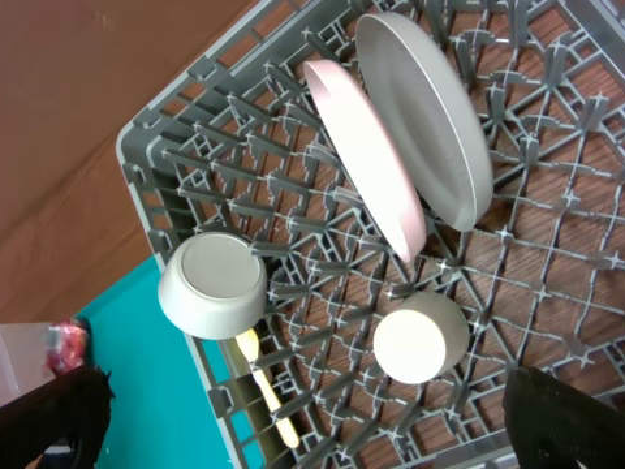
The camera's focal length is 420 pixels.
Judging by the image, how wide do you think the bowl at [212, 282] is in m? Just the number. 0.108
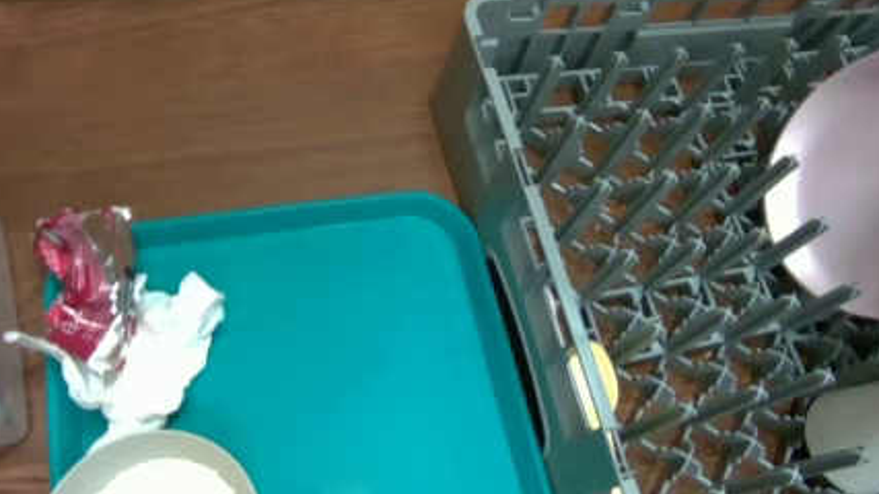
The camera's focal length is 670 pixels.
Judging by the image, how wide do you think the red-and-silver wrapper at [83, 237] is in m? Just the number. 0.044
